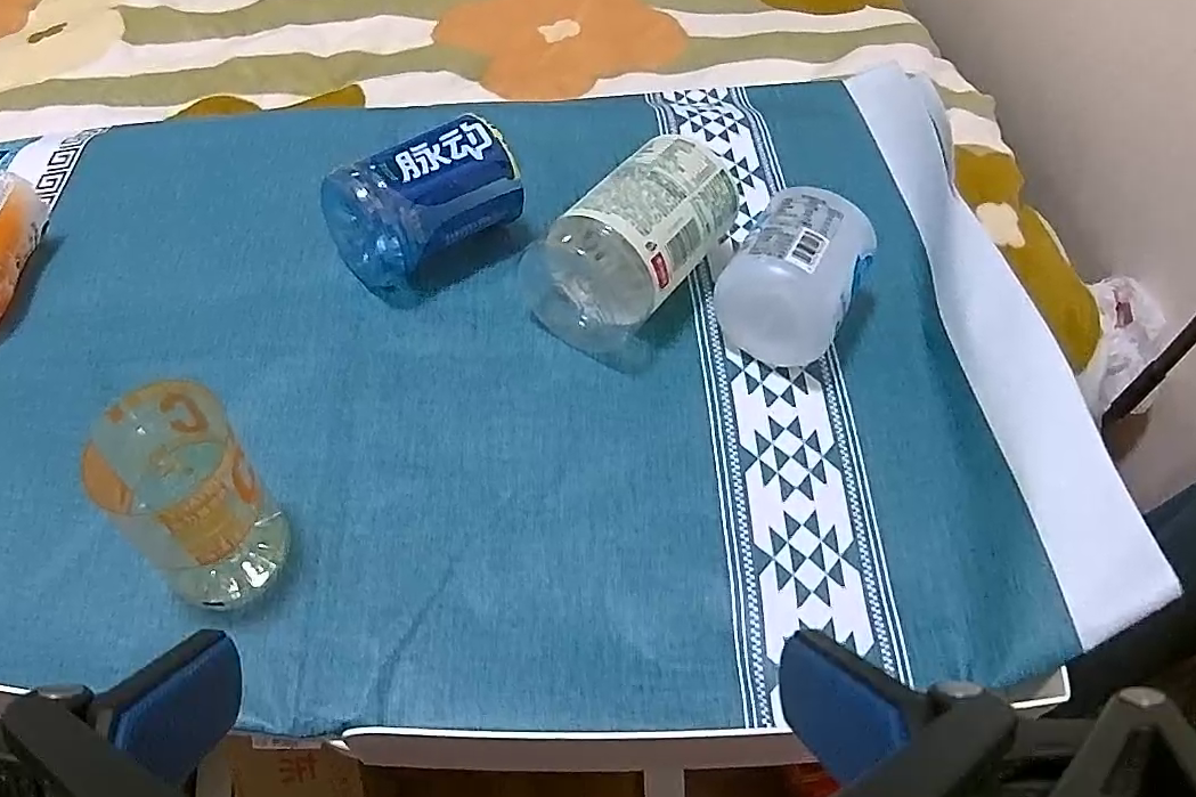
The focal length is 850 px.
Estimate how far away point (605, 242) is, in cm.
36.8
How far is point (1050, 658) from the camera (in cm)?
26.2
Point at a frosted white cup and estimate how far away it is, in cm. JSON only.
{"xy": [795, 274], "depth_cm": 35.0}
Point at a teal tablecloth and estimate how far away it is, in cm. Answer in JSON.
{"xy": [493, 445], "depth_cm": 37.4}
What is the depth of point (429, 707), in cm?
30.8
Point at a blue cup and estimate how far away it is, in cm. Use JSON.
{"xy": [424, 211], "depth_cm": 38.9}
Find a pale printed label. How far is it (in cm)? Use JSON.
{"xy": [635, 251], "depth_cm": 36.1}
